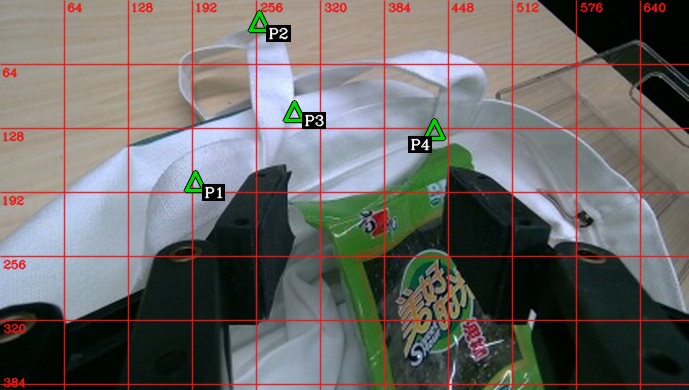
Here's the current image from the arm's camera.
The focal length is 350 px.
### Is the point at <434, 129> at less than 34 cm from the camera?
yes

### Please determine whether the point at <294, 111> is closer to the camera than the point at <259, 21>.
yes

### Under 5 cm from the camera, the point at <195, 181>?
no

